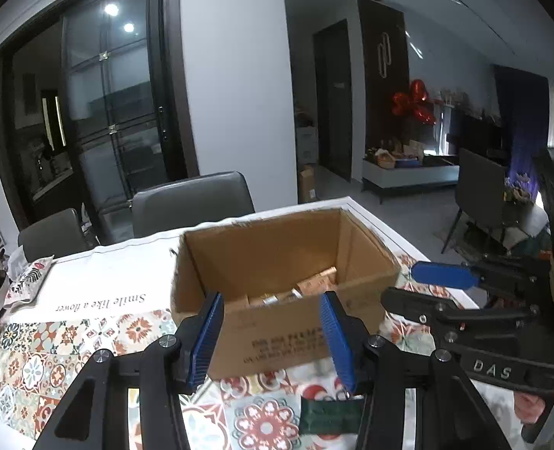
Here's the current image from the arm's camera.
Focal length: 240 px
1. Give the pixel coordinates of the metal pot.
I don't see any metal pot in this image.
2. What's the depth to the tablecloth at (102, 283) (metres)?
The tablecloth at (102, 283) sits about 0.43 meters away.
